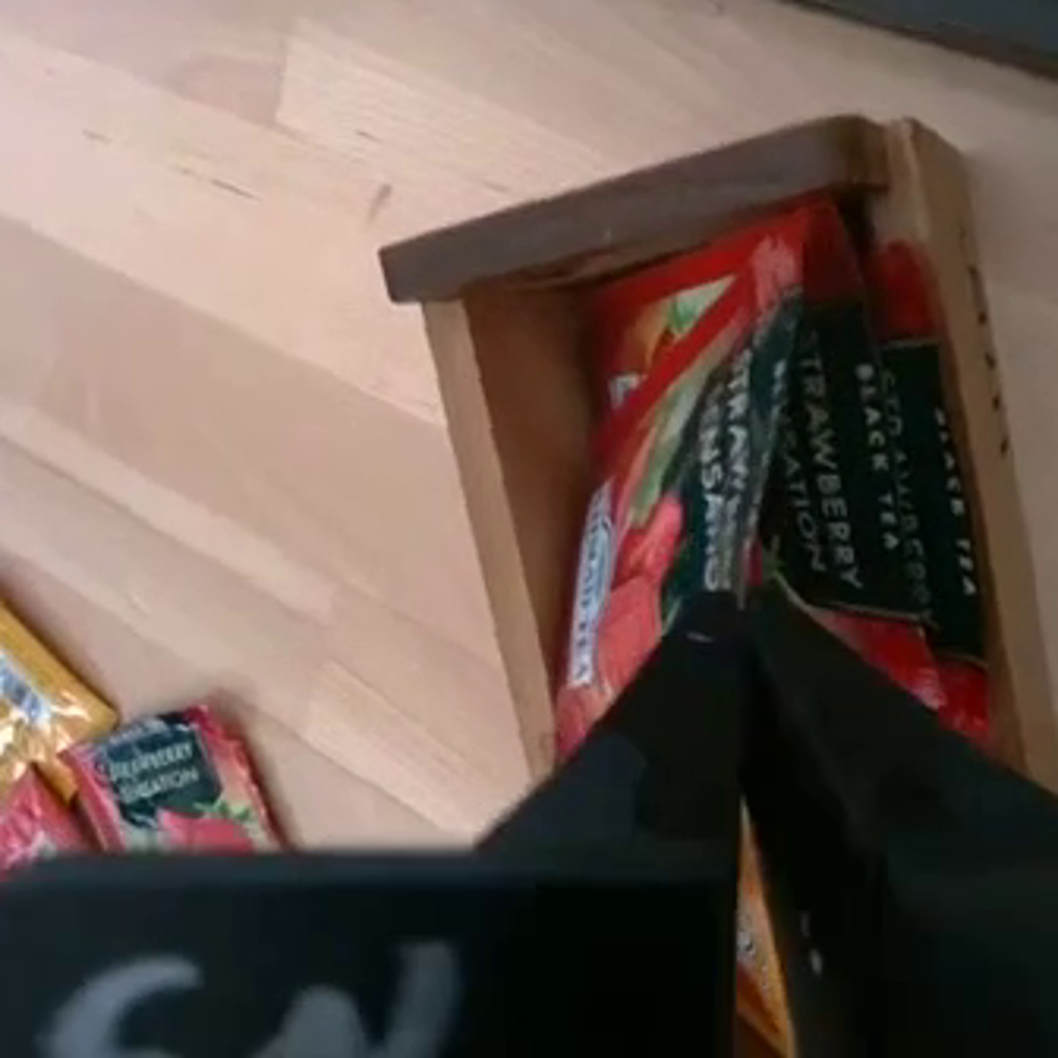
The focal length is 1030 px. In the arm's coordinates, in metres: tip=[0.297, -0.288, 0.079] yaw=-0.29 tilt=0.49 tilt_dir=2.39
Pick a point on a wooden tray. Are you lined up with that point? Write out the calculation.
Wooden tray: at (473, 398)
Where the gripper would land: (810, 598)
Error right in the image: about -0.055 m
Error up in the image: about 0.024 m
Image right, in the arm's axes = (cos(yaw), sin(yaw)) = (cos(-0.29), sin(-0.29)) = (0.958, -0.286)
Image up, in the arm's axes = (-sin(yaw), cos(yaw)) = (0.286, 0.958)
Move = error right * image right + error up * image up = -0.055 * (0.958, -0.286) + 0.024 * (0.286, 0.958) = (-0.046, 0.039) m
Goal = tip + move = (0.297, -0.288) + (-0.046, 0.039) = (0.251, -0.249) m
Distance to move = sqrt((-0.046)^2 + 0.039^2) = 0.060 m
Lined up (within 0.02 m)? 0.060 >= 0.02, so no
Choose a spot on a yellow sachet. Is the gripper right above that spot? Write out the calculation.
Yellow sachet: at (4, 697)
Where the gripper would land: (810, 598)
Error right in the image: about -0.256 m
Error up in the image: about -0.071 m
Image right, in the arm's axes = (cos(yaw), sin(yaw)) = (cos(-0.29), sin(-0.29)) = (0.958, -0.286)
Image up, in the arm's axes = (-sin(yaw), cos(yaw)) = (0.286, 0.958)
Move = error right * image right + error up * image up = -0.256 * (0.958, -0.286) + (-0.071) * (0.286, 0.958) = (-0.266, 0.005) m
Goal = tip + move = (0.297, -0.288) + (-0.266, 0.005) = (0.031, -0.283) m
Distance to move = sqrt((-0.266)^2 + 0.005^2) = 0.266 m
Lined up (within 0.02 m)? 0.266 >= 0.02, so no
